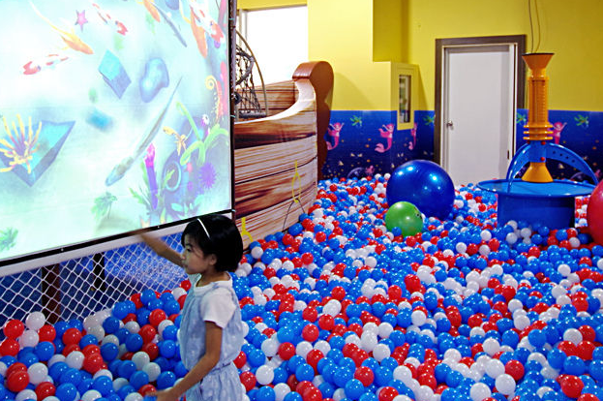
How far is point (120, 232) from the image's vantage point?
9.60 ft

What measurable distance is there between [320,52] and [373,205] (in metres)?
2.49

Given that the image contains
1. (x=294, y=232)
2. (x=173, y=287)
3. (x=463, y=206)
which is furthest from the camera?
(x=463, y=206)

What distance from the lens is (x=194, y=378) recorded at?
6.76ft

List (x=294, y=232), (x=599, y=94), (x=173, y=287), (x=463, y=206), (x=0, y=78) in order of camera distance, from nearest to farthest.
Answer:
(x=0, y=78)
(x=173, y=287)
(x=294, y=232)
(x=463, y=206)
(x=599, y=94)

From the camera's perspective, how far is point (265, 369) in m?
2.61

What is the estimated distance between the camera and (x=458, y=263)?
13.4 feet

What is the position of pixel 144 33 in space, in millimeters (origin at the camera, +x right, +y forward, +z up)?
(-735, 2913, 792)

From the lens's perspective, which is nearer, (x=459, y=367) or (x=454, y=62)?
(x=459, y=367)

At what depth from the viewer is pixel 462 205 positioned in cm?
554

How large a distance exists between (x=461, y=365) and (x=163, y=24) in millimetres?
2031

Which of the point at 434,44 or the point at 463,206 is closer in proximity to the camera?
the point at 463,206

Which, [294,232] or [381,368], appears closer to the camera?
[381,368]

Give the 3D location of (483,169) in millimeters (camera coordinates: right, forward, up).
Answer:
(2074, 7270, 392)

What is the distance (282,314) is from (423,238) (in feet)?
5.68

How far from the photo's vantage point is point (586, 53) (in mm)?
6491

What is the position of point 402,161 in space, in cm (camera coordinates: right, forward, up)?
(116, 731, 48)

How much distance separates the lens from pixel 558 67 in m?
6.65

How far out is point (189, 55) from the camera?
3189mm

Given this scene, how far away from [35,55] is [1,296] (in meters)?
1.02

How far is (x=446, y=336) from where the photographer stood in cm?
303

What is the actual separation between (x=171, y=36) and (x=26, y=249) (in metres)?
1.20

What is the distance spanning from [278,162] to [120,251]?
1477 mm
